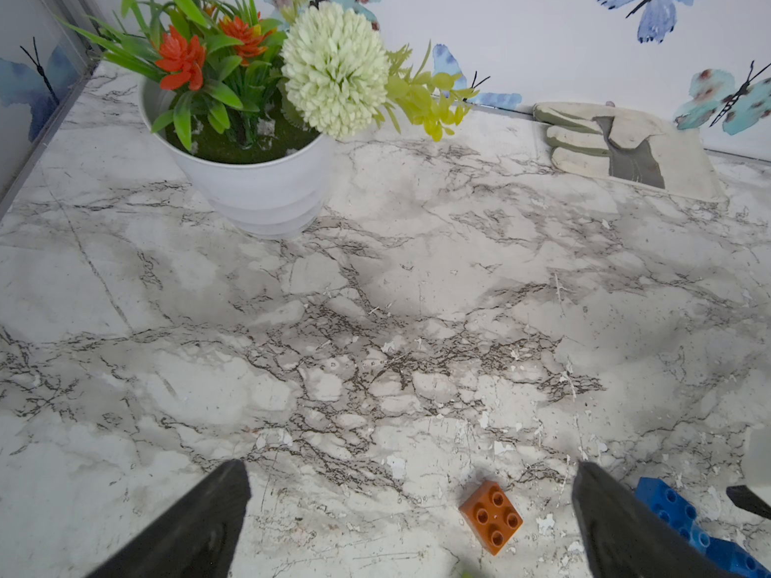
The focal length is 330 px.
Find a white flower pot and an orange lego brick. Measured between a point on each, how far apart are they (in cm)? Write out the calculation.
White flower pot: pixel (269, 196), depth: about 24.0 cm
Orange lego brick: pixel (488, 510), depth: about 24.2 cm
Gap across the image: about 26.5 cm
Depth gap = 24.2 - 24.0 = 0.2 cm
Straight-line distance = sqrt(gap across the image^2 + depth gap^2) = sqrt(26.5^2 + 0.2^2) = 26.5 cm
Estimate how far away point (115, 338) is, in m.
0.27
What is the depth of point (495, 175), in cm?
39.4
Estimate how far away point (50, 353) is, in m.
0.25
